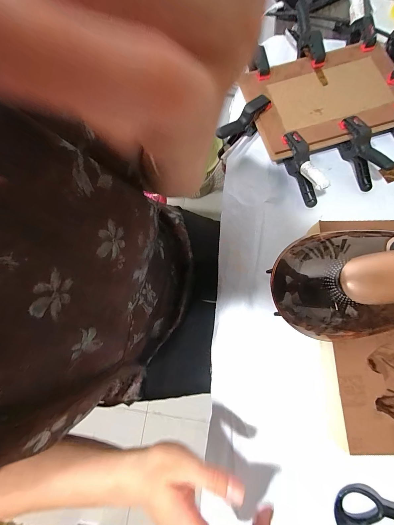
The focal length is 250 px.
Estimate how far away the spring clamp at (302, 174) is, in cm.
37.5
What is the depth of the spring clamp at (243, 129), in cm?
40.9
